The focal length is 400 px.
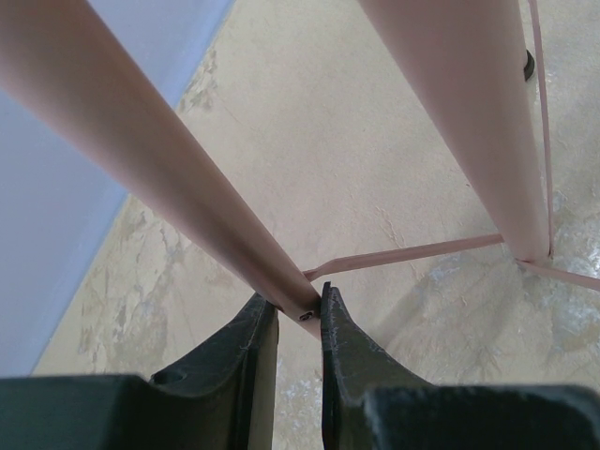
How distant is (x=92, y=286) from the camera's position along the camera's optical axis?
47.5cm

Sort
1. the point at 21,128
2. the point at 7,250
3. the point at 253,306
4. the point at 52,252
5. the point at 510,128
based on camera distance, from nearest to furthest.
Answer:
1. the point at 510,128
2. the point at 253,306
3. the point at 21,128
4. the point at 7,250
5. the point at 52,252

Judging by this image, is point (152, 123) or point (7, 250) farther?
point (7, 250)

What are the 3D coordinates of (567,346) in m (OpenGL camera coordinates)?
(0.148, -0.067, -0.212)

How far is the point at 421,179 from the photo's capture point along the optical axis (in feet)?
0.927

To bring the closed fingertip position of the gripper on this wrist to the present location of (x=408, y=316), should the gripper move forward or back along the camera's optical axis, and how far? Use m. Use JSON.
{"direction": "forward", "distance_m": 0.117}

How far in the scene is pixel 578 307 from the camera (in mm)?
213

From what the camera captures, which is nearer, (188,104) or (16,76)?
(16,76)

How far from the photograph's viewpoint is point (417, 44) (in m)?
0.062

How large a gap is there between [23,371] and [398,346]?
1.620 feet

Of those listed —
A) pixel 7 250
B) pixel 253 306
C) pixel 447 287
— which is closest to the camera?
pixel 253 306

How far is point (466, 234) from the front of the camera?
0.841ft

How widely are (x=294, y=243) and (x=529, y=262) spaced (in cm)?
17.3

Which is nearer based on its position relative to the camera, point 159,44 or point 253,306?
point 253,306

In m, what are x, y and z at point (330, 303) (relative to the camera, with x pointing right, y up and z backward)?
(0.009, -0.023, -0.120)

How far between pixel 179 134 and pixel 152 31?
454 mm

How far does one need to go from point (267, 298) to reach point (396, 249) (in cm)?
17.7

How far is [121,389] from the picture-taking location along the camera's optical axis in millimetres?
34

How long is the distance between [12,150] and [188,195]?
1.437ft

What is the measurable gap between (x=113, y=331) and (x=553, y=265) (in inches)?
16.22

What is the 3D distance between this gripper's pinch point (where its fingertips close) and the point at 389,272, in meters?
0.146

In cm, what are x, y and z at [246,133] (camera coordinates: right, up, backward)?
(-5.2, 8.8, -39.4)

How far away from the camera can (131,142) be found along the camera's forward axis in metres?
0.066

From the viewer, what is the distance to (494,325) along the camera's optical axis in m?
0.234

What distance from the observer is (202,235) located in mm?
89

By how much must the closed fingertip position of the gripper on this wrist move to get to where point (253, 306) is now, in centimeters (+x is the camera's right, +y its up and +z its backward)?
(-1.4, 0.1, 2.8)

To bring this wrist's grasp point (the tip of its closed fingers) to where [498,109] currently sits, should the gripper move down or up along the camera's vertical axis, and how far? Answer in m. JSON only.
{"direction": "up", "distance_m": 0.049}
